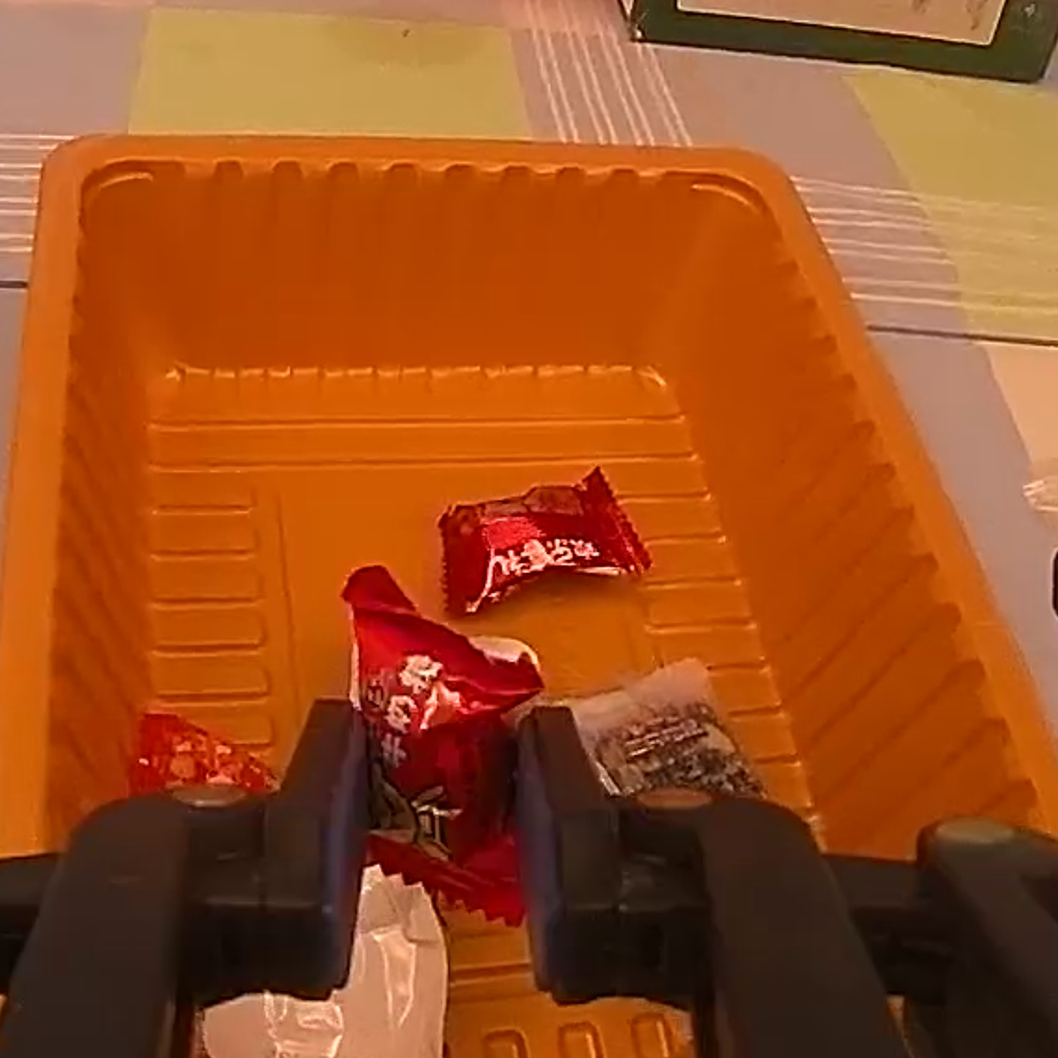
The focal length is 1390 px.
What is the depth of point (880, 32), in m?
0.573
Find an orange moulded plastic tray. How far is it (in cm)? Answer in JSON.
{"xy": [283, 350], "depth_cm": 40.4}
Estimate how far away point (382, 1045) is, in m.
0.247
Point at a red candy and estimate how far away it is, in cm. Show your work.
Pixel: (562, 525)
Edge pixels: (444, 562), (628, 518)
Size in pixels = sqrt((628 - 444)^2 + (562 - 518)^2) = 189 px
Real size ≈ 5.0 cm
Distance from the camera = focal length * real size / size in pixels = 1390 * 5.0 / 189 = 36.8 cm
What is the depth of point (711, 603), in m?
0.364
